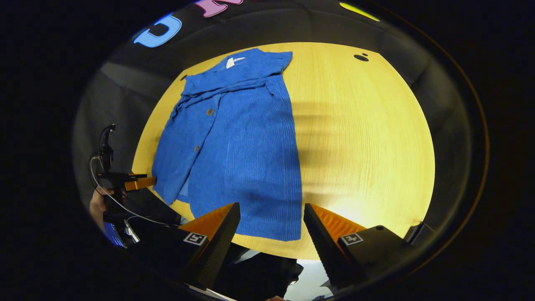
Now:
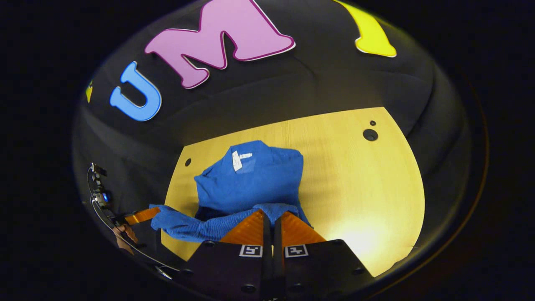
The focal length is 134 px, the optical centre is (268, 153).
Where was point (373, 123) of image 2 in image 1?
[364, 54]
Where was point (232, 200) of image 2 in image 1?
[215, 87]
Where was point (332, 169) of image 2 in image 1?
[319, 66]
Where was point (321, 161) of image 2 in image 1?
[308, 61]
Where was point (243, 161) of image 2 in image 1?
[236, 62]
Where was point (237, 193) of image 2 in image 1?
[222, 82]
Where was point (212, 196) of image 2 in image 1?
[197, 88]
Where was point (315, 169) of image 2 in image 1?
[301, 65]
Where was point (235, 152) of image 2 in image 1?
[230, 58]
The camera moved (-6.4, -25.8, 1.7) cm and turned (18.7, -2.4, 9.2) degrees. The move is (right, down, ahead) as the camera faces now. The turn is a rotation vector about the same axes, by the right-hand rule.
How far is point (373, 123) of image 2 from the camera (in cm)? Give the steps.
Same point in image 1: (364, 54)
Lens distortion: too large to triangulate
Depth ≈ 37.1 cm
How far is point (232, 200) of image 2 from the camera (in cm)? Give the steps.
Same point in image 1: (215, 87)
Lens distortion: too large to triangulate
Depth ≈ 40.1 cm
